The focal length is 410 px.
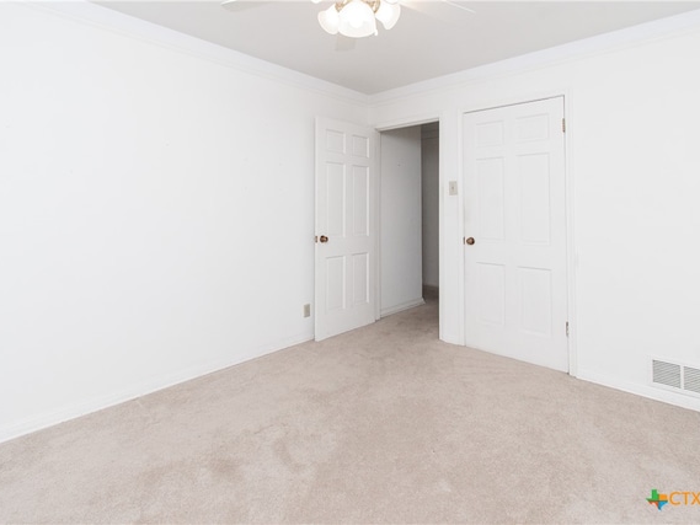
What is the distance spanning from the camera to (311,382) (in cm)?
286

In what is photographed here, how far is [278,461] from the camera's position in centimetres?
195

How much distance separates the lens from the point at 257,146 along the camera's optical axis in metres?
3.29

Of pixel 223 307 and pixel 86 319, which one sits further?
pixel 223 307

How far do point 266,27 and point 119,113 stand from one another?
3.52 feet

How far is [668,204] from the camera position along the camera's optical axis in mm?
2482

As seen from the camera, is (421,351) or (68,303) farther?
(421,351)

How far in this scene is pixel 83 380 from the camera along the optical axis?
2.46 m

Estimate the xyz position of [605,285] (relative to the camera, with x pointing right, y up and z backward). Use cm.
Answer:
(175, -16, -276)

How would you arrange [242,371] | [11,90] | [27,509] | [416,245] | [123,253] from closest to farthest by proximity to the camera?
[27,509] → [11,90] → [123,253] → [242,371] → [416,245]

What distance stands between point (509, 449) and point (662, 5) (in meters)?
2.62

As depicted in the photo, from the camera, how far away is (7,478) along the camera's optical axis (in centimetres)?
188

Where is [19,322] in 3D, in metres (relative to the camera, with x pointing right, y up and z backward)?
(-1.77, -0.32, -2.23)

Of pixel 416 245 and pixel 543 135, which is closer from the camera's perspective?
pixel 543 135

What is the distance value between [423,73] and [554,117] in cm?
115

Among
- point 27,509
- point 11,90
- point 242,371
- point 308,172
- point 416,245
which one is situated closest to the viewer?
point 27,509

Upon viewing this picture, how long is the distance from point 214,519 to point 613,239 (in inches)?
110

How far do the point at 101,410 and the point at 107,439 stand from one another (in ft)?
1.29

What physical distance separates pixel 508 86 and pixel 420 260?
7.86 ft

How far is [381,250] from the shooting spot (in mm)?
4560

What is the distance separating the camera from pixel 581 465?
6.15ft

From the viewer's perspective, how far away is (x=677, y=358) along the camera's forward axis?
8.16ft

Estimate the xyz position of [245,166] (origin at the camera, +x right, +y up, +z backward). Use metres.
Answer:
(-0.82, 0.75, -3.22)
